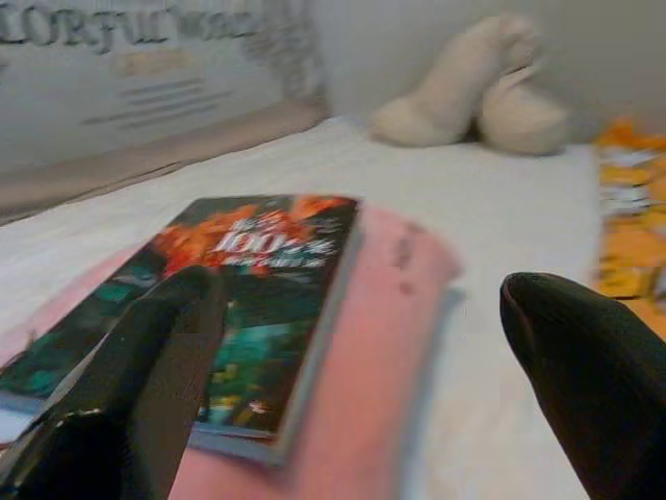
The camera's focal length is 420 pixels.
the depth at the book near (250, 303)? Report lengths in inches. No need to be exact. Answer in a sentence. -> From the viewpoint of this photo, the book near (250, 303) is 9 inches away.
